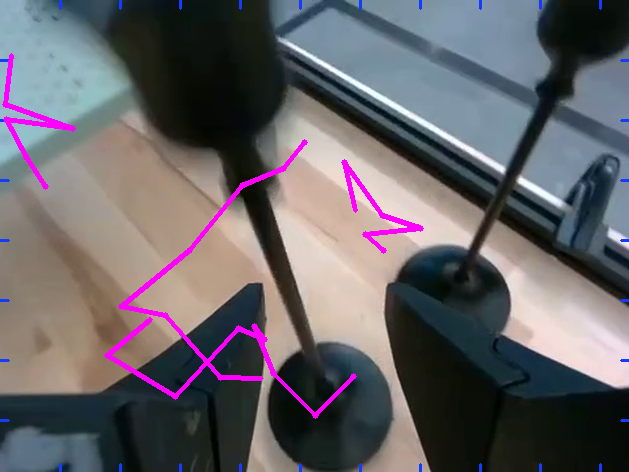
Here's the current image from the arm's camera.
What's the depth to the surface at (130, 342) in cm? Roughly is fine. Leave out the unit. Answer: 27
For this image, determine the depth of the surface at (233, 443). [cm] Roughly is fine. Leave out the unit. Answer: 7
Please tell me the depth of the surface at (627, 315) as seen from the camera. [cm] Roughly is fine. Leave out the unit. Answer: 26
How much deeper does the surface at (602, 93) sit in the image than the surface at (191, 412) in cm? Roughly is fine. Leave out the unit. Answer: 143
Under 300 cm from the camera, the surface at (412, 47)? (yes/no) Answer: Yes
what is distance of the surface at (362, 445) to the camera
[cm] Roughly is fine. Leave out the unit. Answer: 23
